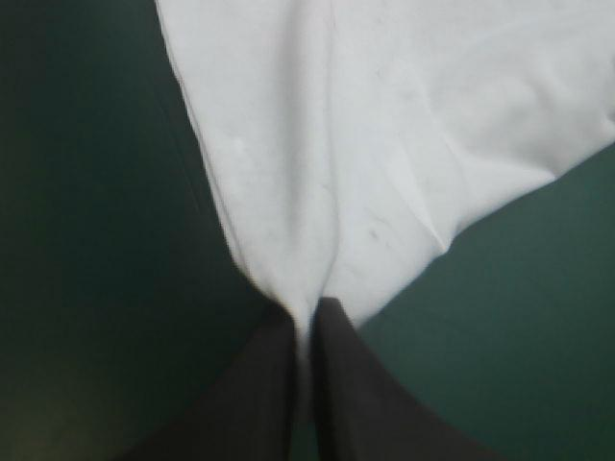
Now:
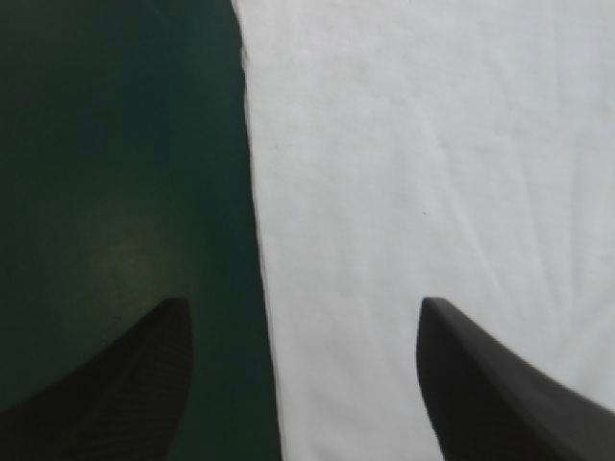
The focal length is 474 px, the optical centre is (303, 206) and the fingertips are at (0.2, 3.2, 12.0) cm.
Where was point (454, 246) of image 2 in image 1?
[354, 98]
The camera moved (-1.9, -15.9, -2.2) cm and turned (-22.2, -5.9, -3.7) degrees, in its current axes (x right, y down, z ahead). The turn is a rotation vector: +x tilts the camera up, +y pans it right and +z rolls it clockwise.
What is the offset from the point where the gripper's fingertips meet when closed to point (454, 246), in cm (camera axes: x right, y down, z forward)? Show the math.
In image 1: (354, 98)
Lens distortion: small
Without the rotation = (354, 98) rotated by (22.2, 5.9, 3.7) degrees = (435, -125)
Parallax in y = -125 - 246 = -371 px
Pixels from centre = -125 - 206 = -331 px
Depth = (focal length * move down - pixels from centre * move ahead) / parallax = (474 * (-15.9) - (-331) * (-2.2)) / (-371) = (-7536.6 - 728.2) / (-371) = -8264.8 / (-371) = 22.3 cm
Right of the camera = (x - centre x) * depth / focal length = (454 - 303) * 22.3 / 474 = 7.1 cm
Down from the camera = (y - centre y) * depth / focal length = (246 - 206) * 22.3 / 474 = 1.9 cm
Offset = (right, down, depth) - fingertips = (7.1, 1.9, 22.3) - (0.2, 3.2, 12.0) = (6.9, -1.3, 10.3) cm
Between the fingers? no
